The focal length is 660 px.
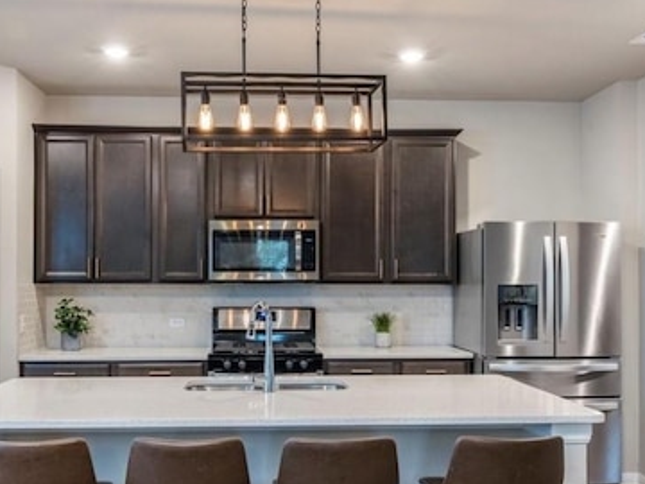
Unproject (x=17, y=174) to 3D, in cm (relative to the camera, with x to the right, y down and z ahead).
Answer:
(-201, -44, 418)

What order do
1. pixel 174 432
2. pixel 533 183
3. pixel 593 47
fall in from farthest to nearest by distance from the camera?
pixel 533 183
pixel 593 47
pixel 174 432

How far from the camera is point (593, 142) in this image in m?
5.31

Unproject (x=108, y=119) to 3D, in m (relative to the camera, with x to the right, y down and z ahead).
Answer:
(-1.64, -0.94, 4.94)

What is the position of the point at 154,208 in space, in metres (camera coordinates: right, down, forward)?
(-1.20, -0.24, 4.64)

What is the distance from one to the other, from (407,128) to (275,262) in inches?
59.3

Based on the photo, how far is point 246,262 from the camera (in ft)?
15.3

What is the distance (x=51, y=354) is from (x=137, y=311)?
77 centimetres

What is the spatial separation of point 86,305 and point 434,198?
8.86ft

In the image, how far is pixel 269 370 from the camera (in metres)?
2.84

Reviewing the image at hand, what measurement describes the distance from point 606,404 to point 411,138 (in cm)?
222

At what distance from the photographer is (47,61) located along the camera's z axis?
412cm

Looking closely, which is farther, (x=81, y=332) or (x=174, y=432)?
(x=81, y=332)

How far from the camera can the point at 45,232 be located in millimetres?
4497

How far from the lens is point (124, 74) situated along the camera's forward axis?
14.6ft

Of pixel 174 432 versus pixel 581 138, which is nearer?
pixel 174 432

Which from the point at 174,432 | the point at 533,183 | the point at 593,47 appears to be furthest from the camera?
the point at 533,183

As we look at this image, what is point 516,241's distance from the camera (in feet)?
14.9

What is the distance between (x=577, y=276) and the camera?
181 inches

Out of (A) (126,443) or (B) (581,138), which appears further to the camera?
(B) (581,138)

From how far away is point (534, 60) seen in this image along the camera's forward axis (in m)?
4.45

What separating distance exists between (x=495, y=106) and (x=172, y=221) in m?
2.68

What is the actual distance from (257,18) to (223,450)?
7.62 feet
